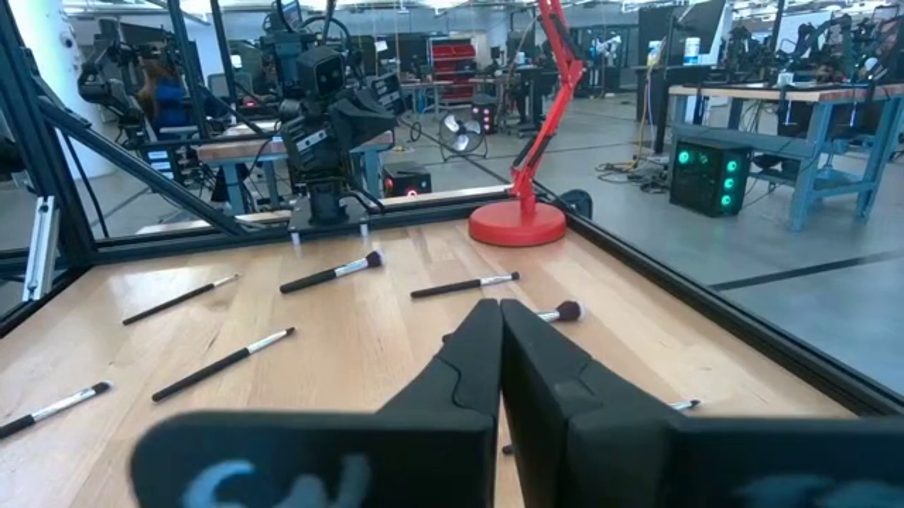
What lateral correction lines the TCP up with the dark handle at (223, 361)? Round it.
Left 0.23 m
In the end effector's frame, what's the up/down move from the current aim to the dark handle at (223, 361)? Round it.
Down 0.19 m
